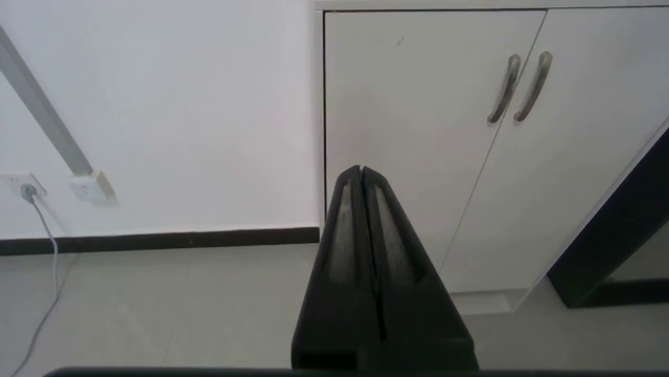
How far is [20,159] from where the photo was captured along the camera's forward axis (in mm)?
769

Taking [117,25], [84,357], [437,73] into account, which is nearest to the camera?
[437,73]

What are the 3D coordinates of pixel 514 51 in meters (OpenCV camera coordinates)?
(0.205, -0.158, 0.385)

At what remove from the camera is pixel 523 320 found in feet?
2.893

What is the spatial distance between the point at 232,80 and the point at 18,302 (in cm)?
84.4

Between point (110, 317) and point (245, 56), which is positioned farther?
point (110, 317)

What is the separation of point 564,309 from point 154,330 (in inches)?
41.89

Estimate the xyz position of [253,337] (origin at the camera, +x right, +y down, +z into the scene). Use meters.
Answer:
(-0.196, 0.359, 0.842)

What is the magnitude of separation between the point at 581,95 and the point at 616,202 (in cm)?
43.5

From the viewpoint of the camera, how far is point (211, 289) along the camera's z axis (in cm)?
92.1

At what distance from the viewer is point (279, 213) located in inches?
37.01

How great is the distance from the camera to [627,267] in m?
0.787

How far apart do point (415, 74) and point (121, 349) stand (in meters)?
0.902

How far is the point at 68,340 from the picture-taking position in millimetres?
833

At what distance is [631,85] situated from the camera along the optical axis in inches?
16.91

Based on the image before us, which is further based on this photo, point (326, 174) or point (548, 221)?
point (548, 221)

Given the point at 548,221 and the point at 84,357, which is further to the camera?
the point at 84,357

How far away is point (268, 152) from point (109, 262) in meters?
0.595

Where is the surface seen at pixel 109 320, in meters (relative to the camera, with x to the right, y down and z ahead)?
(-0.568, 0.328, 0.864)

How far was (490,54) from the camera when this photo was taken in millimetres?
384

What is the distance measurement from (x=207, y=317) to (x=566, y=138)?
0.855 metres

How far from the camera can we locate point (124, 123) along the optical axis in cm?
71.7

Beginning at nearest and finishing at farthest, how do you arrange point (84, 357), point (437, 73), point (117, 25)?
point (437, 73), point (117, 25), point (84, 357)
